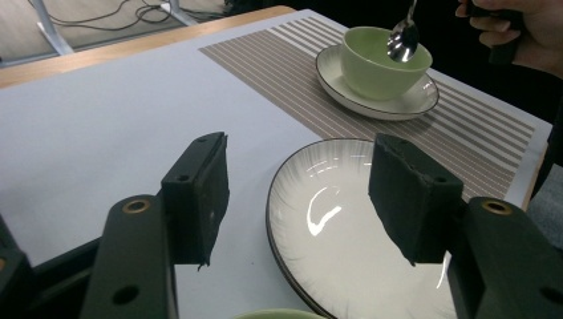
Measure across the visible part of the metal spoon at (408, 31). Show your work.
Physical span ≈ 2.8 cm
Edges: (392, 31), (417, 31)
Span in the image = 417 - 392 = 25 px
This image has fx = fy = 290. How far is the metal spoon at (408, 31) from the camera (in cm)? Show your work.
Distance from the camera = focal length * physical span / span in the image = 290 * 2.8 / 25 = 32.5 cm
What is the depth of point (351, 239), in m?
0.249
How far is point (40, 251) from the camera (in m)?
0.215
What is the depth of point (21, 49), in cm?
144.5
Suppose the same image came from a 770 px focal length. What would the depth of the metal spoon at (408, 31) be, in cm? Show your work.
Distance from the camera = focal length * physical span / span in the image = 770 * 2.8 / 25 = 86.2 cm
